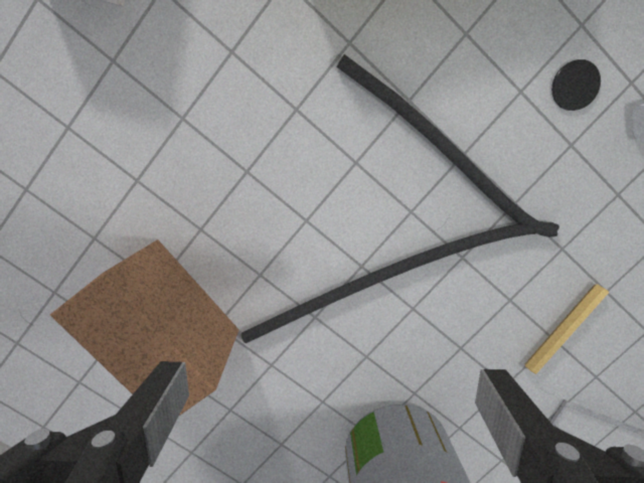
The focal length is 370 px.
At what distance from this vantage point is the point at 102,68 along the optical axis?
180 millimetres

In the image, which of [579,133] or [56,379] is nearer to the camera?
[579,133]

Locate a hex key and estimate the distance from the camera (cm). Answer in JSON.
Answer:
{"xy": [592, 414], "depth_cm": 23.6}

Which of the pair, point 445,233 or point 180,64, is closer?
point 180,64

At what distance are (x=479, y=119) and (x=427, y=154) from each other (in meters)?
0.032

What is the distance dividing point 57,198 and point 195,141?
3.13 inches

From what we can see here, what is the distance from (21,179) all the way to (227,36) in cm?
12.9

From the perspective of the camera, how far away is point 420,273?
21.1 cm

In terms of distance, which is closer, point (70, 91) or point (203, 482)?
point (70, 91)

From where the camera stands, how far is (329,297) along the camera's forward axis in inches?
8.11

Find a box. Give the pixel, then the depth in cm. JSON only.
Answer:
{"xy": [151, 322], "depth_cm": 15.3}

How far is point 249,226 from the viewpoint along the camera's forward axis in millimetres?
201

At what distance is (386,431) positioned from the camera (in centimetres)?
20.9

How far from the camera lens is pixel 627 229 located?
209 mm

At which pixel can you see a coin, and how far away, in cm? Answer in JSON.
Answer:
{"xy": [576, 85], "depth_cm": 18.7}

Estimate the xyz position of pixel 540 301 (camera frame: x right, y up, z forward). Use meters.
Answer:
(0.129, -0.035, 0.218)

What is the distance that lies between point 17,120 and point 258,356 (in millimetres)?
176

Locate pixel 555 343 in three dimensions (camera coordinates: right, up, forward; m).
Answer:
(0.138, -0.060, 0.217)

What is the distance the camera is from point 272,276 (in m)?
0.209

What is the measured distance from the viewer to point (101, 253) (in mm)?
202
